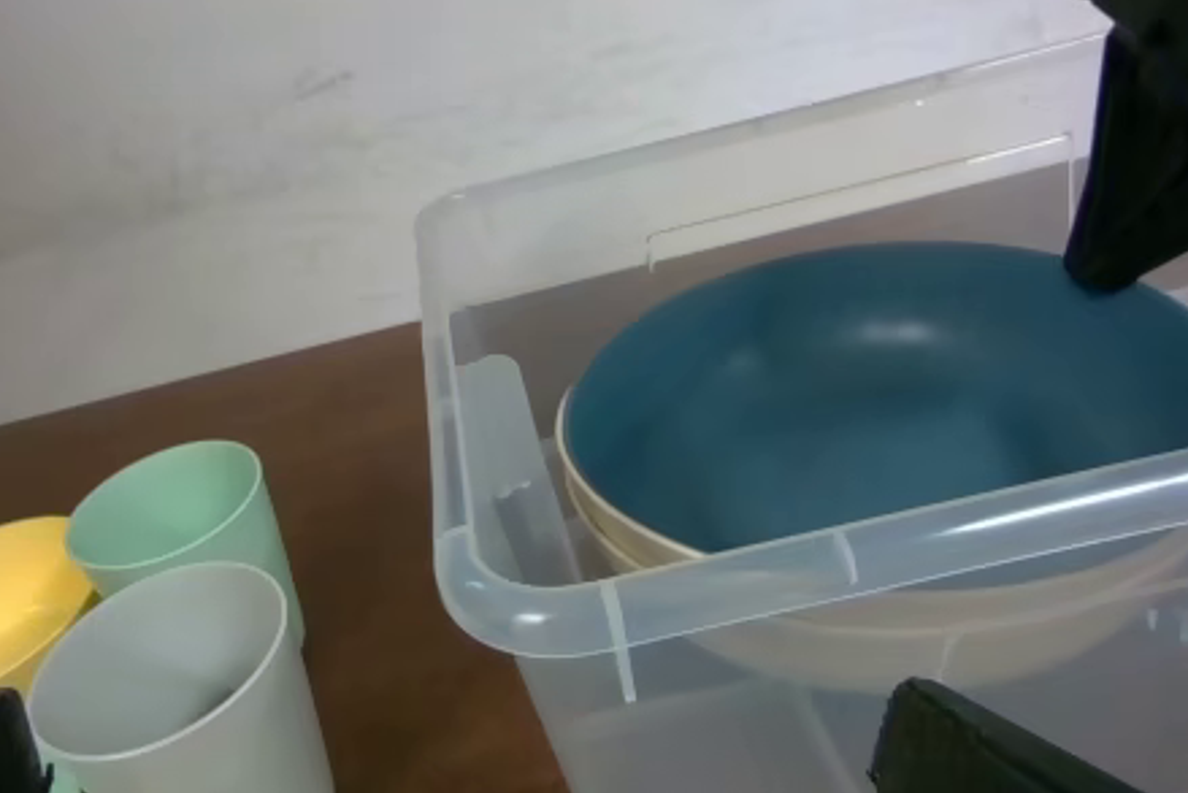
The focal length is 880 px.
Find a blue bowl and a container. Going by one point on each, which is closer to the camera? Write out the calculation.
Blue bowl: pixel (878, 380), depth ≈ 36.4 cm
Container: pixel (710, 734), depth ≈ 19.8 cm
Depths: 19.8 < 36.4
Closer: container
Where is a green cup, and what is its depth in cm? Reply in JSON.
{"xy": [179, 512], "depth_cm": 36.2}
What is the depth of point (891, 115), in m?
0.37
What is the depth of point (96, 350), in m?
0.62
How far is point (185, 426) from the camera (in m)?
0.57
